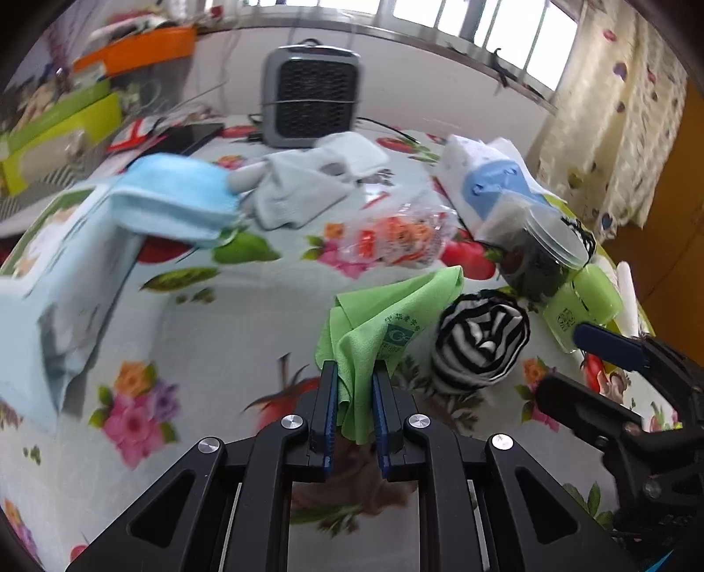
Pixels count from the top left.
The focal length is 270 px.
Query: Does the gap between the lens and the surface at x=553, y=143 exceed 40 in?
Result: no
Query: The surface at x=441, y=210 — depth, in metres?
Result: Depth: 0.172 m.
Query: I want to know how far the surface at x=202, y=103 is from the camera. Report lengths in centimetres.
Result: It's roughly 45.3 cm from the lens.
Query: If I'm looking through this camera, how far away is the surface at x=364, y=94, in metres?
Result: Somewhere near 0.512 m.
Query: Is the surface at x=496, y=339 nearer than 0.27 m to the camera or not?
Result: yes
